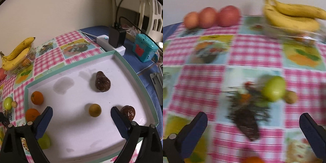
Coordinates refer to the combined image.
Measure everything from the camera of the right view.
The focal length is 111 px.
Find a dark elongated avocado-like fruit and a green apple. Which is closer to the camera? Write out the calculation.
Dark elongated avocado-like fruit: pixel (248, 127), depth: about 15.4 cm
Green apple: pixel (274, 89), depth: about 17.4 cm
Comparison: 15.4 < 17.4
Closer: dark elongated avocado-like fruit
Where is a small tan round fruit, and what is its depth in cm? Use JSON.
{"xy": [290, 97], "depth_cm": 18.1}
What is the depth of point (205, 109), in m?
0.191
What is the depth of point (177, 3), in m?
0.310
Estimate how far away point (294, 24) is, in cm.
22.5
